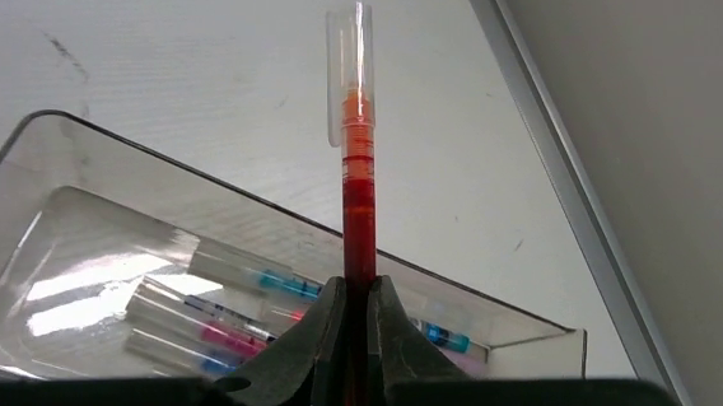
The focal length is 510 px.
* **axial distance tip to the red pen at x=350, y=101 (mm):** 33
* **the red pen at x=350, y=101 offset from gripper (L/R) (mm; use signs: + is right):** -3
